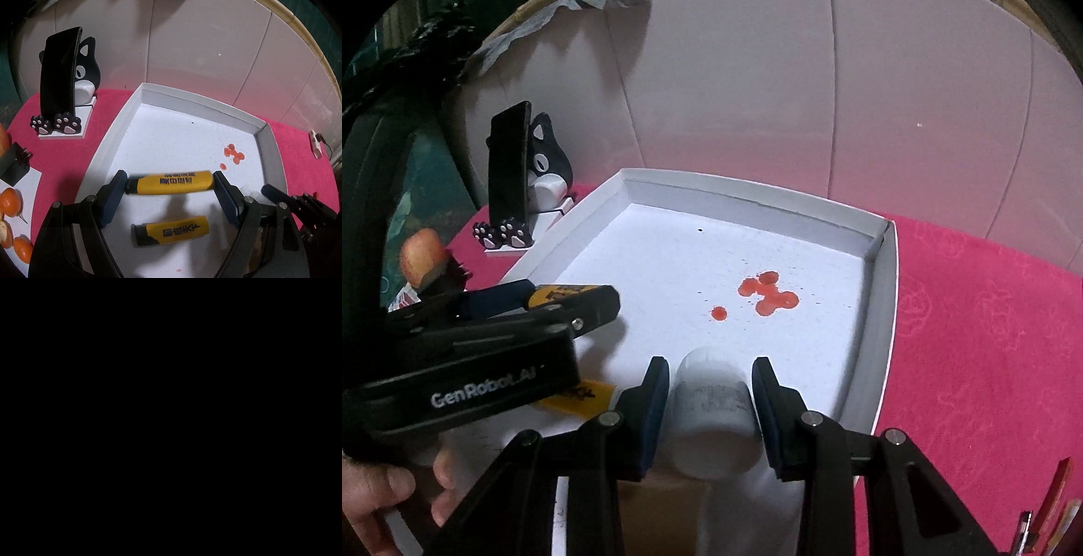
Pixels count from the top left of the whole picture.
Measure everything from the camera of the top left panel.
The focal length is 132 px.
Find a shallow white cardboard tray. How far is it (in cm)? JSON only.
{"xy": [200, 100], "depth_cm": 20.5}
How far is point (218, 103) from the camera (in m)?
0.204
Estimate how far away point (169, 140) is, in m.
0.188
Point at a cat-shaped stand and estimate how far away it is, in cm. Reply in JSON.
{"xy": [87, 63], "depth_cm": 15.4}
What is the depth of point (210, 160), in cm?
17.9
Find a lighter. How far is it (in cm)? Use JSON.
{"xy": [170, 183], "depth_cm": 10.3}
